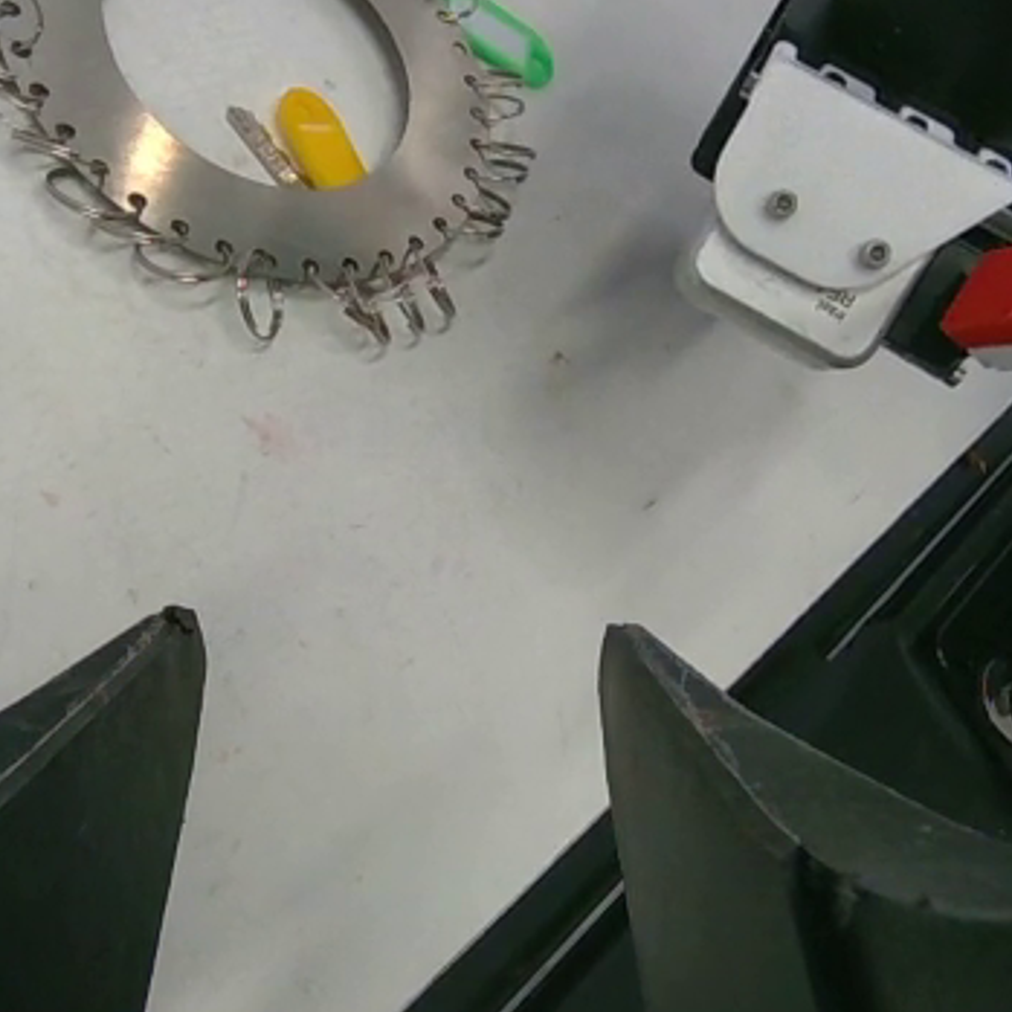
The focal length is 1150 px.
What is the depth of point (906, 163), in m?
0.210
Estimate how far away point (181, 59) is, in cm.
29.5
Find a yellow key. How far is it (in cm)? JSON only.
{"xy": [317, 143], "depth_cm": 30.4}
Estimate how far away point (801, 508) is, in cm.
36.8
